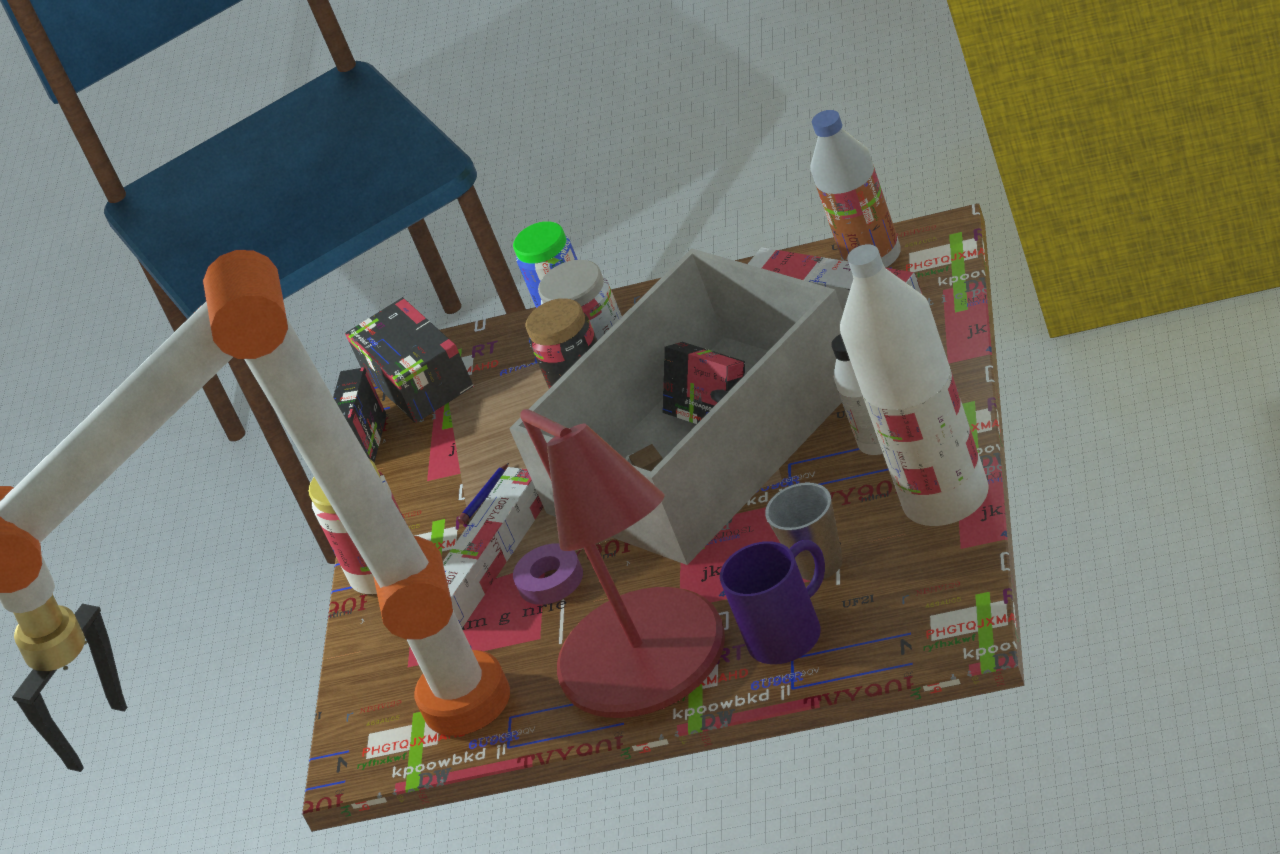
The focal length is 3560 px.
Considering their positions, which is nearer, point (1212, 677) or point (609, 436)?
point (609, 436)

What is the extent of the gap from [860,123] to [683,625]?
2.087 meters

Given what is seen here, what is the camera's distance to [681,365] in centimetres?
369.5

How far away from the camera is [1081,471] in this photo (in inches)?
184.07

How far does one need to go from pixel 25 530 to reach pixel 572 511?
503 mm

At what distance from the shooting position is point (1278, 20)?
455.2cm

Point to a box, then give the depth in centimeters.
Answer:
(409, 359), 385.8 centimeters

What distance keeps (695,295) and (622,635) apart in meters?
0.452

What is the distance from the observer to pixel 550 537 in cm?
365.7

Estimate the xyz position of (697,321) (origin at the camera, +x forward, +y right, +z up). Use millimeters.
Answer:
(3778, 61, 112)

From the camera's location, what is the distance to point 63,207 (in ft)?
19.519

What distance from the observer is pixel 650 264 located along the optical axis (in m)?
5.317

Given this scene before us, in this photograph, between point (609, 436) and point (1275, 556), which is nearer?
point (609, 436)

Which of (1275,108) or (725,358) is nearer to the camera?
(725,358)

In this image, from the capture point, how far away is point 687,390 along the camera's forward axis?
3697 mm

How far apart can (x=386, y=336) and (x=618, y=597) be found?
1.947 feet

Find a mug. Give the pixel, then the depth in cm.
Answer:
(773, 599), 335.8 cm

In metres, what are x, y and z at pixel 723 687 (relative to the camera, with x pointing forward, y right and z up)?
(3.409, 0.080, -0.250)

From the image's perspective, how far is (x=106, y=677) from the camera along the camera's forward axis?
11.275ft
